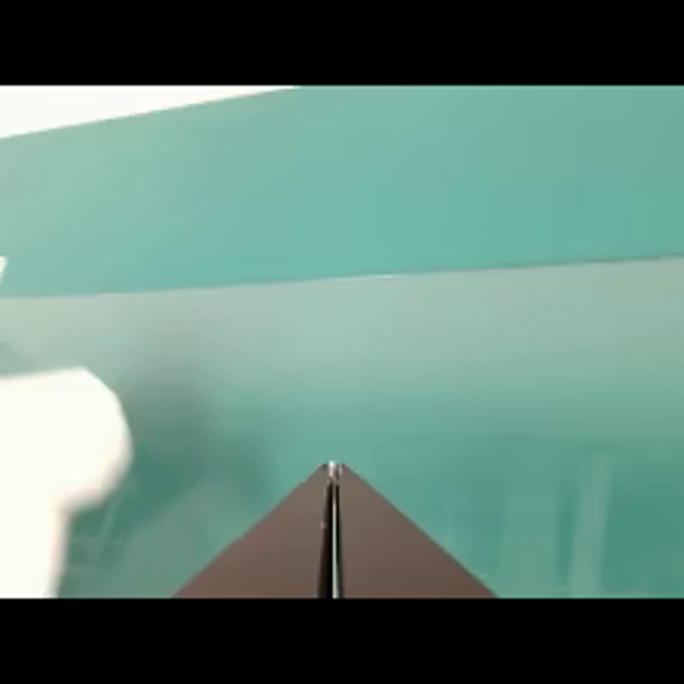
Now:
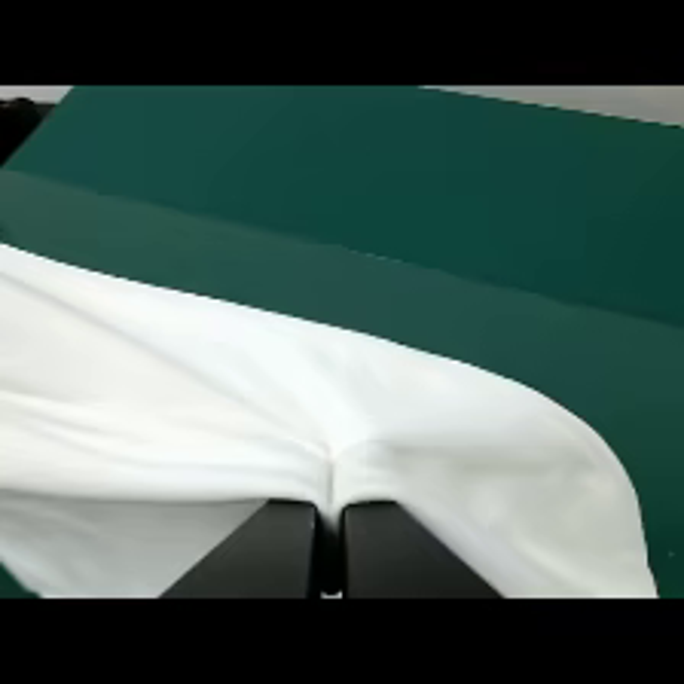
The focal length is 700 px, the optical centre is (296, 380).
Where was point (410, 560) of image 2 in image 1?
on the gripper
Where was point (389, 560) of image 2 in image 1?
on the gripper
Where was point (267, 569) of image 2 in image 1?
on the gripper
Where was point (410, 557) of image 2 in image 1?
on the gripper
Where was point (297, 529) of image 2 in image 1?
on the gripper
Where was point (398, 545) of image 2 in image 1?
on the gripper
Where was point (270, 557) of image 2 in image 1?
on the gripper
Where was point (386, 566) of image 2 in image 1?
on the gripper
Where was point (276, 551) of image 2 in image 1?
on the gripper
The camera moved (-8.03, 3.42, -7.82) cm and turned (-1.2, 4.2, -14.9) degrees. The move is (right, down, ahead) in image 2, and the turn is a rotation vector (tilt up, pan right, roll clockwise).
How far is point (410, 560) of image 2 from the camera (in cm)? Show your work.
Match in image 1: it moves with the camera, so can't triangulate
Depth ~ 11.4 cm
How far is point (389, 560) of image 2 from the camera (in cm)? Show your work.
Match in image 1: it moves with the camera, so can't triangulate
Depth ~ 11.5 cm
